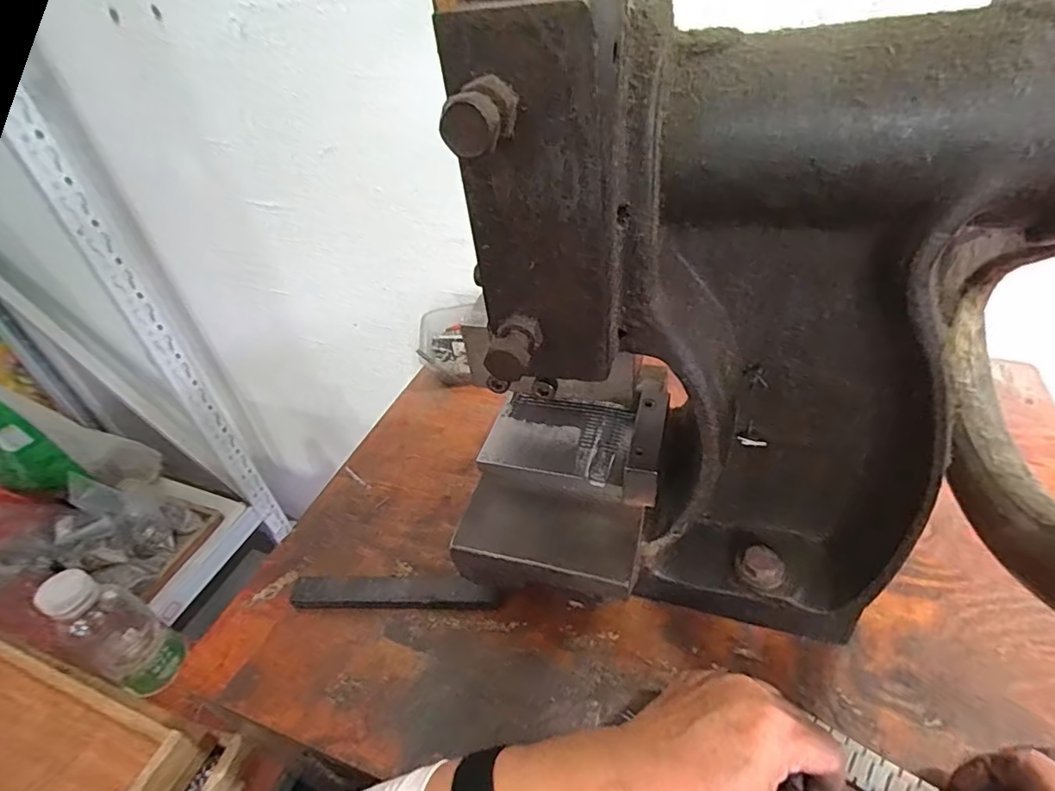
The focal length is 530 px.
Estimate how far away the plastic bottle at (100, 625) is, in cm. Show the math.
Endpoints: (47, 577), (170, 682)
Actual size ≈ 16.0 cm
Apparent size = sqrt((170 - 47)^2 + (682 - 577)^2) = 162 px
Distance = focal length * actual size / apparent size = 530 * 16.0 / 162 = 52.3 cm
